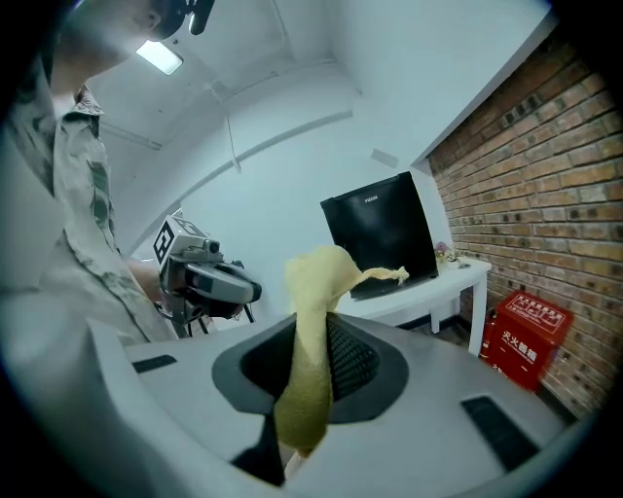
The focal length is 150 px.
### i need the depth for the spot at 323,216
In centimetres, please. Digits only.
125.6

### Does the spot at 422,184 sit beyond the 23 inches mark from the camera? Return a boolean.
true

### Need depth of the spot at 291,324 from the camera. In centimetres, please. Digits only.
9.2

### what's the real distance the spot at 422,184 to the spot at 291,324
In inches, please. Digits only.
52.1

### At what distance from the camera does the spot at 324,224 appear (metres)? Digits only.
1.258

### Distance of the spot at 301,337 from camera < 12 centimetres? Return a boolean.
true

